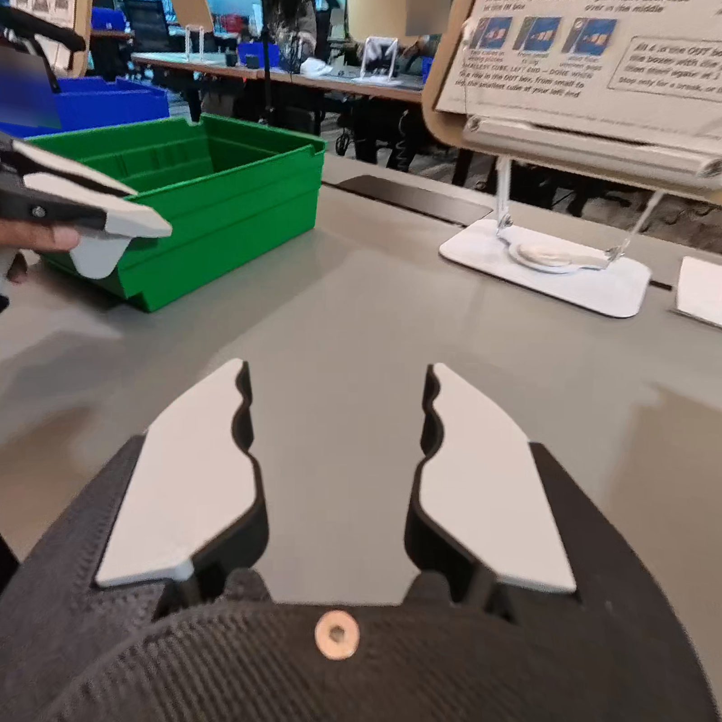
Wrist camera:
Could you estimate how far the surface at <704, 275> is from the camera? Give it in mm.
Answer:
That's 492 millimetres.
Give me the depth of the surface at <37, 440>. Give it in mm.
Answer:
Depth: 217 millimetres.
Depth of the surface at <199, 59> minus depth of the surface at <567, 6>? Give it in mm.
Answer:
Depth difference is 1974 millimetres.
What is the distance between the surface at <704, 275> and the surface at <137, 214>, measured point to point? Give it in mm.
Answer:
Roughly 632 millimetres.
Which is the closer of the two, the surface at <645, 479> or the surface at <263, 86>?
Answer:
The surface at <645, 479>, it seems.
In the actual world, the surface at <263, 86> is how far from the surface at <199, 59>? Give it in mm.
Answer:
Straight line: 480 millimetres.
